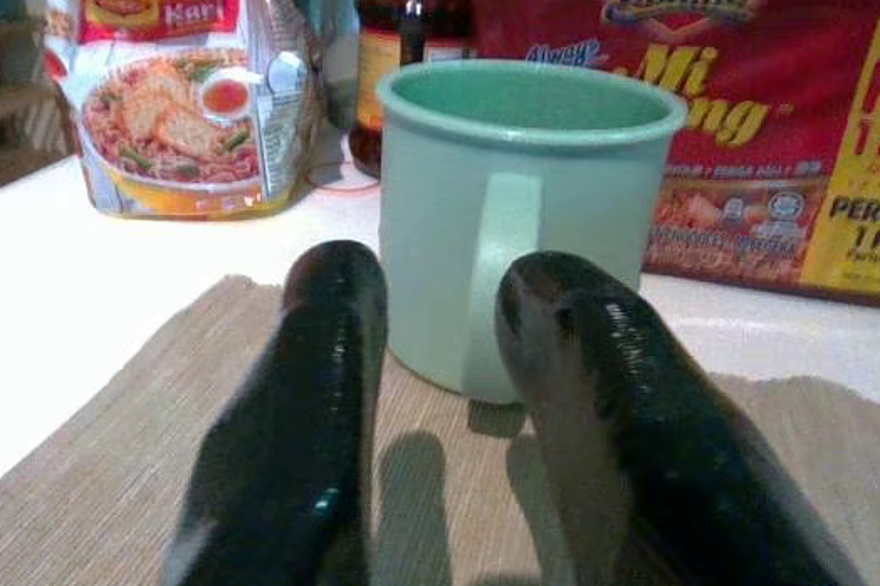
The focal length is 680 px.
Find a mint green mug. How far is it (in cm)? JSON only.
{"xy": [516, 158], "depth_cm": 15.7}
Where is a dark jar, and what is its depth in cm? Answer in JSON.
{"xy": [415, 17], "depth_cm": 30.4}
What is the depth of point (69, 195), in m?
0.314
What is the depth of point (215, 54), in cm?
27.3
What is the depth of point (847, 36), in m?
0.213
